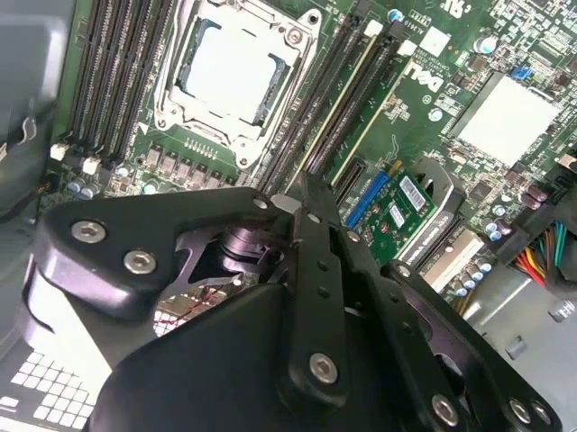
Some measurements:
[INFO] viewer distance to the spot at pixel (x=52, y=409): 17.3cm
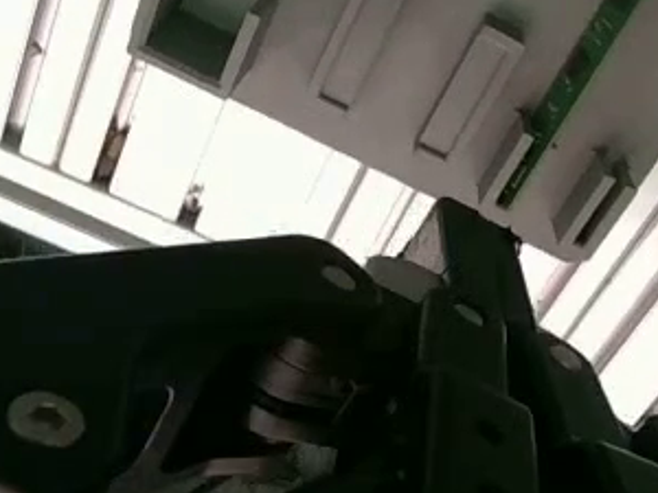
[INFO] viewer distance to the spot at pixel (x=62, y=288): 9.6cm
